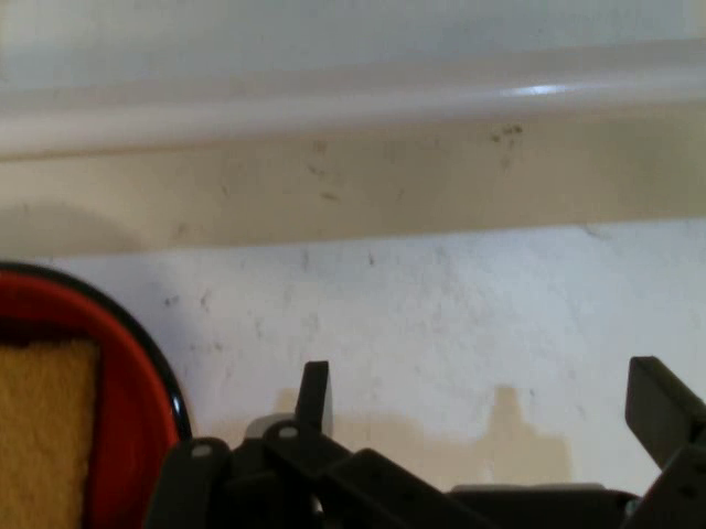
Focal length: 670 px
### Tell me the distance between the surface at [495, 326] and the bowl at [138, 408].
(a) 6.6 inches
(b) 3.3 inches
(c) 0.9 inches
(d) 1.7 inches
(a) 6.6 inches

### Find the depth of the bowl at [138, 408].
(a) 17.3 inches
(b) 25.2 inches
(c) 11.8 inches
(c) 11.8 inches

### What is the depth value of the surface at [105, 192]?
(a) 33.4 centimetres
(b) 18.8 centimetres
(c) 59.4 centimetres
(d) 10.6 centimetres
(a) 33.4 centimetres

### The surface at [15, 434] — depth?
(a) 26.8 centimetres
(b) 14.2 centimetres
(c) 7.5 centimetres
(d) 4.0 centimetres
(a) 26.8 centimetres

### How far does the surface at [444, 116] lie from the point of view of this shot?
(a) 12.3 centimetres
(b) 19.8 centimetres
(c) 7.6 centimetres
(b) 19.8 centimetres

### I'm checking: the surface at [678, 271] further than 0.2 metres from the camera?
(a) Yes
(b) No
(a) Yes

